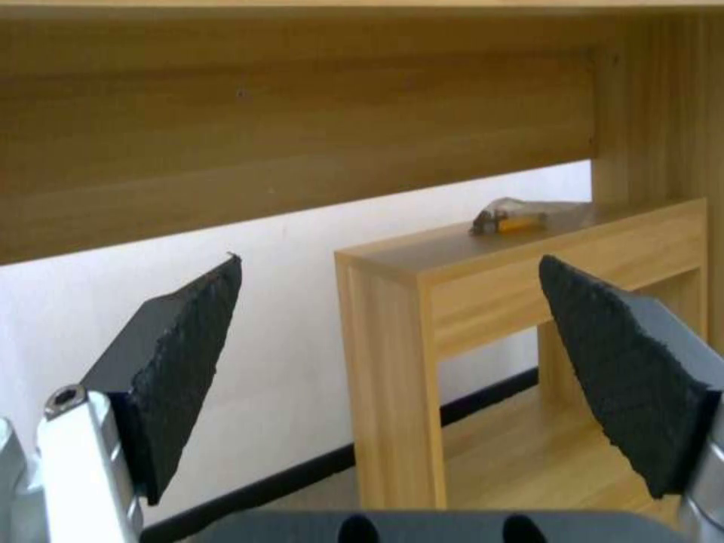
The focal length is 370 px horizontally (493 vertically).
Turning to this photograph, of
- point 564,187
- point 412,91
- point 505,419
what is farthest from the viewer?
point 564,187

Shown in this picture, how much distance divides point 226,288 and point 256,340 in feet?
2.899

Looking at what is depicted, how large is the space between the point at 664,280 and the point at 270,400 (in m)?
0.898

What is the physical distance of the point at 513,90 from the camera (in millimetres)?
649

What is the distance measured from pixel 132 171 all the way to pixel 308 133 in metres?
0.226

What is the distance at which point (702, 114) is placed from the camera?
24.20 inches

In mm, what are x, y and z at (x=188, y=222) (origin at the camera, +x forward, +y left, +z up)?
(488, 233, 49)

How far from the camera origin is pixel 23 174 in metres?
0.412

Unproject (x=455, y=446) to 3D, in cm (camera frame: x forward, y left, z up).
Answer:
(91.0, -22.7, -32.8)

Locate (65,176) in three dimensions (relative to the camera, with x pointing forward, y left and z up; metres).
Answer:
(0.427, 0.351, 0.083)

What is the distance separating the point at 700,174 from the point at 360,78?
1.971 ft

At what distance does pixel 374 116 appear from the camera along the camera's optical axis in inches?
21.91

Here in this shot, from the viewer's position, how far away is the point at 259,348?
3.148ft

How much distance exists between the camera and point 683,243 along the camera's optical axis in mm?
617

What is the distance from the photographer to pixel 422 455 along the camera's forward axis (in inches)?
21.25

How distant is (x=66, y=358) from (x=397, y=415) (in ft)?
2.473

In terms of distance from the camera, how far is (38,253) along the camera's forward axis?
0.435 meters

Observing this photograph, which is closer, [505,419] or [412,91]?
[412,91]

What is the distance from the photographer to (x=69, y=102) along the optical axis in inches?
16.31

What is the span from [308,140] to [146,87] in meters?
0.203

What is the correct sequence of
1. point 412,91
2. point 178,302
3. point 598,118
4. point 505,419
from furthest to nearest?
1. point 505,419
2. point 598,118
3. point 412,91
4. point 178,302

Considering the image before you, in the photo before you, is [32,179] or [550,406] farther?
[550,406]
